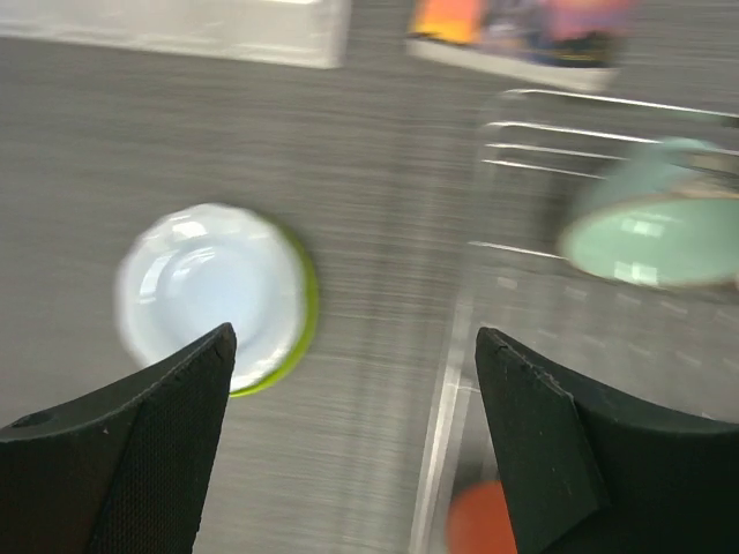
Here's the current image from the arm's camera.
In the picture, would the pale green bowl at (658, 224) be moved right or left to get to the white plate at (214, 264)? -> left
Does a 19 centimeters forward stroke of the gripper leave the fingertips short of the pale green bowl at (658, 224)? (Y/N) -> N
